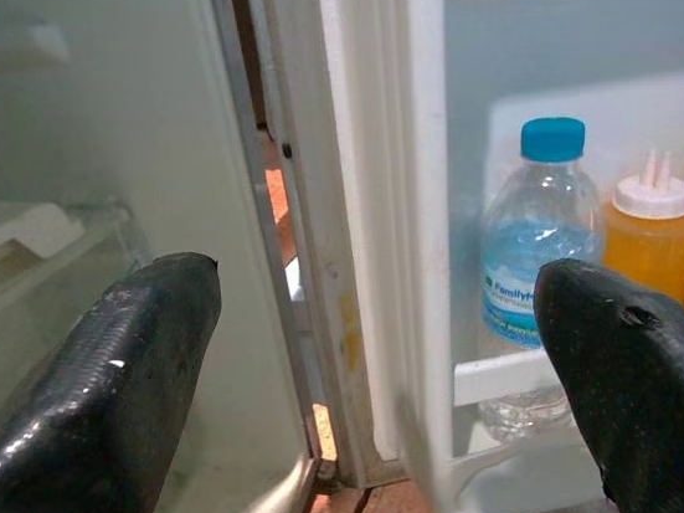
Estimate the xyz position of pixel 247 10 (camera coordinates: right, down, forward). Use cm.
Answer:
(-4.4, -11.5, 23.1)

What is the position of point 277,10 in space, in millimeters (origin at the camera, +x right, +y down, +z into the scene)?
(-29, -110, 223)

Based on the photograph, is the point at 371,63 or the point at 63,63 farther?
the point at 63,63

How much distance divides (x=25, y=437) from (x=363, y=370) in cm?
27.7

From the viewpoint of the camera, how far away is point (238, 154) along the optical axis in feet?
0.898

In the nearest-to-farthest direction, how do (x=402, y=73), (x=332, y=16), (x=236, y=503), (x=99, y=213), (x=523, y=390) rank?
(x=402, y=73), (x=332, y=16), (x=523, y=390), (x=99, y=213), (x=236, y=503)

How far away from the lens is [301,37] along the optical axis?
0.730ft

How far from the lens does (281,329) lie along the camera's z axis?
0.336 m

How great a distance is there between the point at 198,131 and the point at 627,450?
0.817 feet

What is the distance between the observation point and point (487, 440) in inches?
10.31

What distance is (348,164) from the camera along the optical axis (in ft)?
0.789

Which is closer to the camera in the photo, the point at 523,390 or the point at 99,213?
the point at 523,390

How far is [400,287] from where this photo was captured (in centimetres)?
23.0

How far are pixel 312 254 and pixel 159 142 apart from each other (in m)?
0.104

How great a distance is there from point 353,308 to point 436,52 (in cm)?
16.9

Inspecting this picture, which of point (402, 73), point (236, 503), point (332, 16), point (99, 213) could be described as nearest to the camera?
point (402, 73)

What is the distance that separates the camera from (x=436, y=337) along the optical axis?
212 mm

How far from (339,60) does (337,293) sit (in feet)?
0.438

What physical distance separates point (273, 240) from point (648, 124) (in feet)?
0.712

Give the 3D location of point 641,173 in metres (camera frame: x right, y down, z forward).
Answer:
(0.159, -0.044, 0.262)

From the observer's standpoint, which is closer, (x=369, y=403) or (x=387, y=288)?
(x=387, y=288)

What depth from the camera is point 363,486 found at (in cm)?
39.5

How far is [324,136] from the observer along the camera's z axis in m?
0.241
